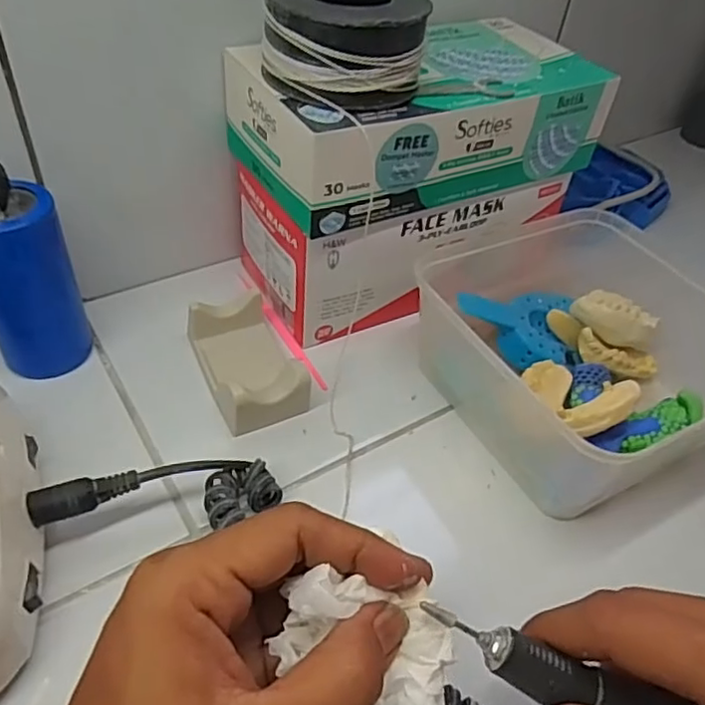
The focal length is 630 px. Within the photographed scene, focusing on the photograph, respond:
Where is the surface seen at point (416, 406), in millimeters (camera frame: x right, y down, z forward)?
(38, 32, 372)

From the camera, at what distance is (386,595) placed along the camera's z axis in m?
0.227

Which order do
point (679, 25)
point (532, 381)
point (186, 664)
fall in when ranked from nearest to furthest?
point (186, 664) < point (532, 381) < point (679, 25)

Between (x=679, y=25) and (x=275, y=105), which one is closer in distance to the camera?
(x=275, y=105)

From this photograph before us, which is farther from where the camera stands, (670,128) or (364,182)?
(670,128)

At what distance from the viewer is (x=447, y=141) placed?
0.335 meters

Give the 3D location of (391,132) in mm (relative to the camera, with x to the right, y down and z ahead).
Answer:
(20, -109, 311)

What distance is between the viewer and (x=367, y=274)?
1.245 ft

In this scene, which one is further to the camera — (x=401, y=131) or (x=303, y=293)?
(x=303, y=293)

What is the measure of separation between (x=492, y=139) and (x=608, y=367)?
0.150 m

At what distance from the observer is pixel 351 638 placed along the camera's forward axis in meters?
0.204

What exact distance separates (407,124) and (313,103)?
0.048 m

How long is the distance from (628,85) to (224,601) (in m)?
0.692

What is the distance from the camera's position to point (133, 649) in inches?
7.39

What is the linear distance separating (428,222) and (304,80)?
0.369ft

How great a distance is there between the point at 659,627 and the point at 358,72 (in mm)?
261

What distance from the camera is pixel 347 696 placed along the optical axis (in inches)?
7.53

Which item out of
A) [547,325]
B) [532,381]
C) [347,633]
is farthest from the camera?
[547,325]

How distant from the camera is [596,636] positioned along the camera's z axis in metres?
0.204

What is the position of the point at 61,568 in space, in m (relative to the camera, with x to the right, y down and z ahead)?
(-0.132, 0.098, 0.285)

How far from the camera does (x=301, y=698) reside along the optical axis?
189mm

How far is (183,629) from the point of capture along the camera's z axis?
191 mm

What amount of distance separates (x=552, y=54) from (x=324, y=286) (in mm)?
211
